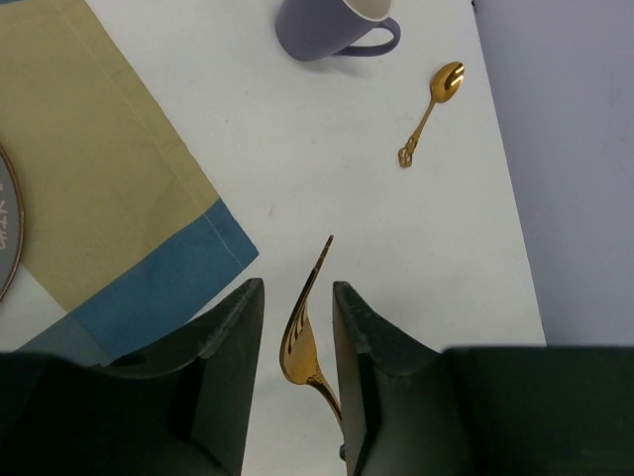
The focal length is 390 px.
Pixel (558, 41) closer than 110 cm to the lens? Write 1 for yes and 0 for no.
1
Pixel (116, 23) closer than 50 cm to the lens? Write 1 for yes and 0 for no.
1
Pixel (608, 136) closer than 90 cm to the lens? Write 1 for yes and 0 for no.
1
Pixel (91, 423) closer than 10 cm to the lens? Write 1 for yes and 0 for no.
1
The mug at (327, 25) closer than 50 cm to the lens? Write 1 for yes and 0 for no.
1
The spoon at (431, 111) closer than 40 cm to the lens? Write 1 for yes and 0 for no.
0
